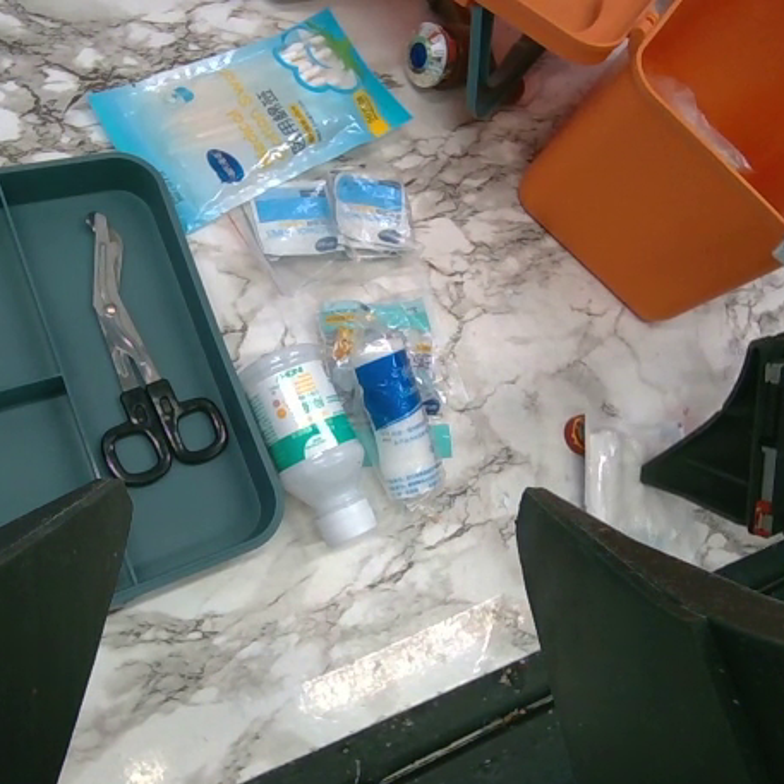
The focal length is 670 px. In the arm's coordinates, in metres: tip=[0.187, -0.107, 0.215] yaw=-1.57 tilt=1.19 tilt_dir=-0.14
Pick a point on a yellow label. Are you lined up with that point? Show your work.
Yellow label: pixel (364, 102)
Where the gripper would land if lowered straight down: (202, 566)
Error right in the image ≈ 0.085 m
Error up in the image ≈ 0.291 m
Image right, in the arm's axes = (cos(yaw), sin(yaw)) = (cos(-1.57), sin(-1.57)) = (0.001, -1.000)
Image up, in the arm's axes = (-sin(yaw), cos(yaw)) = (1.000, 0.001)
Move = error right × image right + error up × image up = 0.085 × (0.001, -1.000) + 0.291 × (1.000, 0.001) = (0.291, -0.085) m
Target = tip + move = (0.187, -0.107) + (0.291, -0.085) = (0.478, -0.192) m
Distance to move = √(0.291² + (-0.085)²) = 0.303 m
Lined up (within 0.02 m)? 0.303 ≥ 0.02, so no
